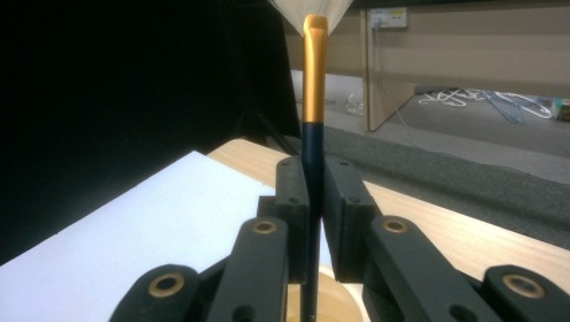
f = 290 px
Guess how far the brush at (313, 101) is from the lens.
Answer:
8.2 centimetres.
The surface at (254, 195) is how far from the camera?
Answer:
42.4 centimetres.
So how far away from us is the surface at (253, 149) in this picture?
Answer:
56.3 centimetres.
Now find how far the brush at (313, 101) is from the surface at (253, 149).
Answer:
48.6 centimetres.
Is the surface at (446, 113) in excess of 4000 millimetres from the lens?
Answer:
No.
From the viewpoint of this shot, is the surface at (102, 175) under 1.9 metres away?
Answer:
Yes.
